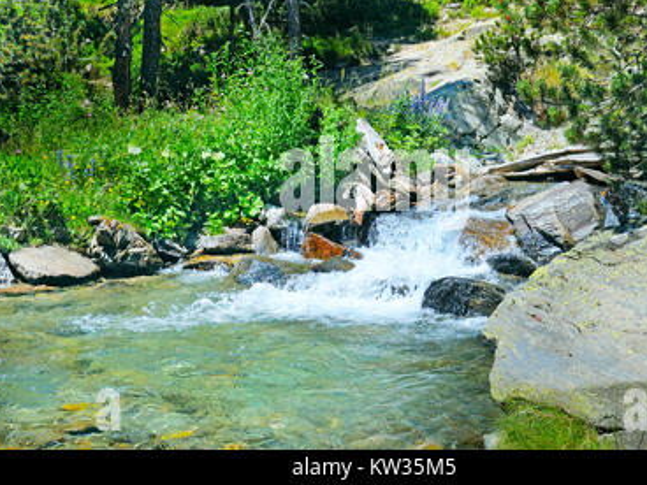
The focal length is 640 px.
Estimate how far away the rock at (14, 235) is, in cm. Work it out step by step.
Edge pixels: (4, 234), (27, 234)
Real size: about 31.8 cm
Size in the image = 27 - 4 = 23 px
Depth = focal length * real size / size in the image = 640 * 31.8 / 23 = 884.9 cm
